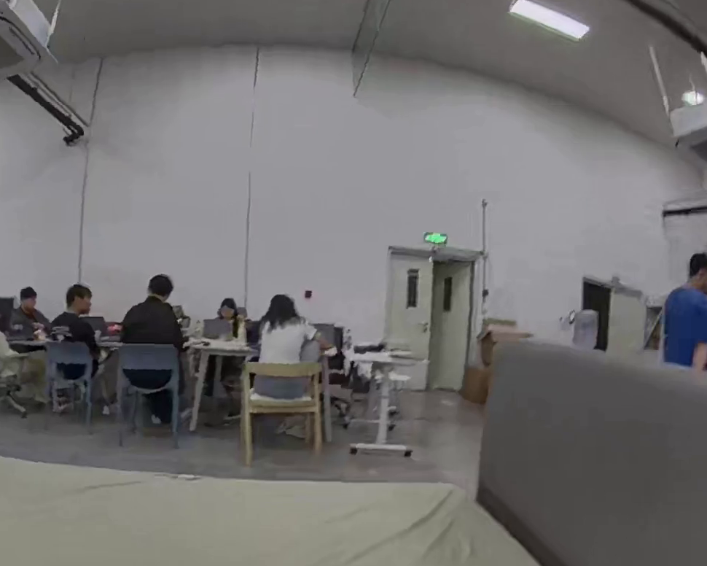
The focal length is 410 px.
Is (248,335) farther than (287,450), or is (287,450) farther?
(248,335)

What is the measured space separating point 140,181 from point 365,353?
174.55 inches

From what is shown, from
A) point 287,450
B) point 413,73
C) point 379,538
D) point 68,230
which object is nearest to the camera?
point 379,538

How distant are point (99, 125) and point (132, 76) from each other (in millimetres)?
992

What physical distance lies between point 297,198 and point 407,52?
3.240 metres

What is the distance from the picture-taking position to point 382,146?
6.411 m

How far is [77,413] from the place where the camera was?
3.351 m

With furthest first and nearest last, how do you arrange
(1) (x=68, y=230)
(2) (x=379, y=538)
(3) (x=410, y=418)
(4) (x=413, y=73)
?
1. (4) (x=413, y=73)
2. (1) (x=68, y=230)
3. (3) (x=410, y=418)
4. (2) (x=379, y=538)

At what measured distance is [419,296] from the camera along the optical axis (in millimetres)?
6445

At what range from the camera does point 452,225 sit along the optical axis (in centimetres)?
653.2

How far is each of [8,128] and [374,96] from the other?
242.09 inches

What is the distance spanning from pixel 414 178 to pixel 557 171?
2865 mm

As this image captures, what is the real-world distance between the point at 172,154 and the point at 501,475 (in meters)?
6.169

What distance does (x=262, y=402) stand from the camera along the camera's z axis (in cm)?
277.0

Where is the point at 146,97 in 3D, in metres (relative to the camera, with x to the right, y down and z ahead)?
(-3.054, -3.148, 5.783)

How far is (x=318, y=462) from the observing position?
2.771 meters

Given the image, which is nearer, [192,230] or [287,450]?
[287,450]

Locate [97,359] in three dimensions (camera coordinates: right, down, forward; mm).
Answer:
(-2147, 564, 3002)

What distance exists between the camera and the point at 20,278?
5.155 meters

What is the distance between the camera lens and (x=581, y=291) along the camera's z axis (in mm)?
7002

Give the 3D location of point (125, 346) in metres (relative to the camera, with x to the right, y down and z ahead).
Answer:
(-1.657, 0.408, 2.702)

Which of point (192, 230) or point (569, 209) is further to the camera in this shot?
point (569, 209)

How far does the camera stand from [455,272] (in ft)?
22.358
